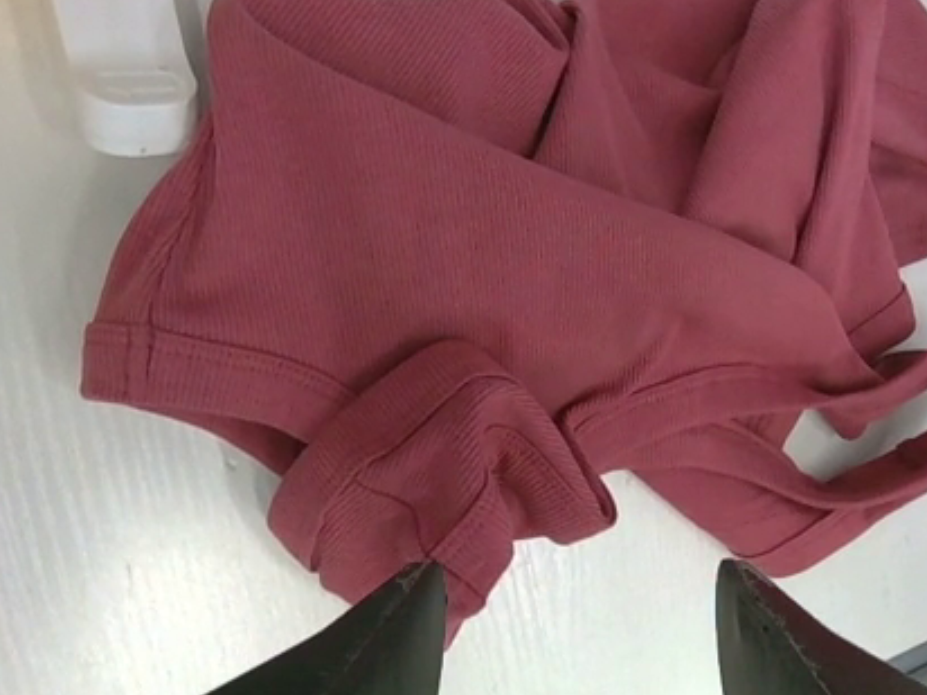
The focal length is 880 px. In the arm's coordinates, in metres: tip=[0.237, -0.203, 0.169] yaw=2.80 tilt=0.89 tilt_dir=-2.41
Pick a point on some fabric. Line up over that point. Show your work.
Fabric: at (482, 250)
Going straight down, the gripper lands at: (381, 495)
Offset right in the picture ≈ 0.031 m
Offset up in the picture ≈ 0.068 m
Picture right, in the arm's axes = (cos(yaw), sin(yaw)) = (cos(2.80), sin(2.80)) = (-0.942, 0.335)
Picture up, in the arm's axes = (-sin(yaw), cos(yaw)) = (-0.335, -0.942)
Move = offset right × picture right + offset up × picture up = 0.031 × (-0.942, 0.335) + 0.068 × (-0.335, -0.942) = (-0.052, -0.054) m
Target = tip + move = (0.237, -0.203) + (-0.052, -0.054) = (0.185, -0.257) m
Distance to move = √((-0.052)² + (-0.054)²) = 0.075 m
Lined up already (within 0.02 m)? 0.075 ≥ 0.02, so no
